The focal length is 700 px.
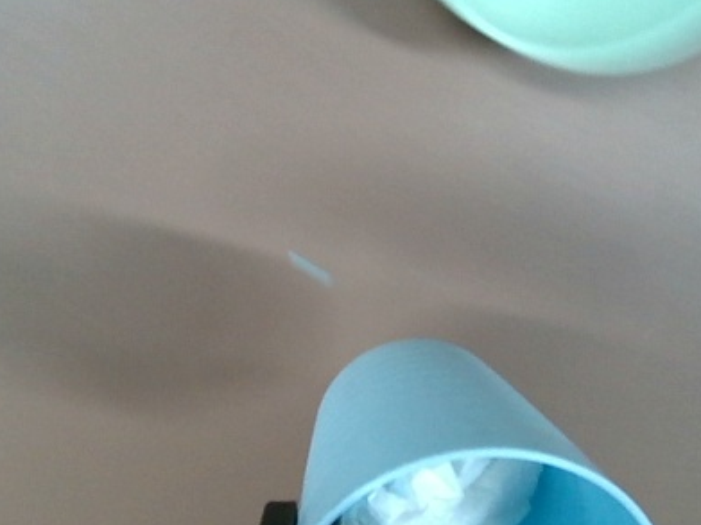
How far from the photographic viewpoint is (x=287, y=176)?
274 millimetres

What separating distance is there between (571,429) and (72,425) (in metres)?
0.22

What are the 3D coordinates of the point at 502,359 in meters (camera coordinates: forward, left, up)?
(0.305, -0.067, -0.043)

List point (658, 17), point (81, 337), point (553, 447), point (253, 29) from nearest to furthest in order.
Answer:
1. point (553, 447)
2. point (658, 17)
3. point (253, 29)
4. point (81, 337)

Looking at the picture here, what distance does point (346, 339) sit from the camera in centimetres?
29.4

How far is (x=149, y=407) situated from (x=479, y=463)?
0.16 metres

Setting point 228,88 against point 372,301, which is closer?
point 228,88

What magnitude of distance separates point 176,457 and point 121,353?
54mm

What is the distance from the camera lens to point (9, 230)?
0.878 ft

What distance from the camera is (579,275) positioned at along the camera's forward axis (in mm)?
299

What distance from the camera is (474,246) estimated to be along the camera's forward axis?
290 millimetres

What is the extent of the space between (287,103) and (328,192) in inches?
1.48

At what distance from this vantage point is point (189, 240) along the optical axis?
276 mm

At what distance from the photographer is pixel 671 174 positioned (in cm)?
29.2

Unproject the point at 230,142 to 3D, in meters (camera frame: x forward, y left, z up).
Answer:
(0.268, 0.046, 0.046)

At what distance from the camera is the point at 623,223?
0.29 metres

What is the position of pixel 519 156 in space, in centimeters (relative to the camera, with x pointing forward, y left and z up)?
(28.2, -6.8, 4.2)

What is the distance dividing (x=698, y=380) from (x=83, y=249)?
277 mm

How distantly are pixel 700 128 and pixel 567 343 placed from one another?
0.10m

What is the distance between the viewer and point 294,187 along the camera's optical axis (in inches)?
10.85

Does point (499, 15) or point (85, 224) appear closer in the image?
point (499, 15)

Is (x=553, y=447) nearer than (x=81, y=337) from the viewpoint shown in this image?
Yes

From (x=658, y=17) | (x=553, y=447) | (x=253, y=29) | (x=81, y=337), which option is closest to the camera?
(x=553, y=447)
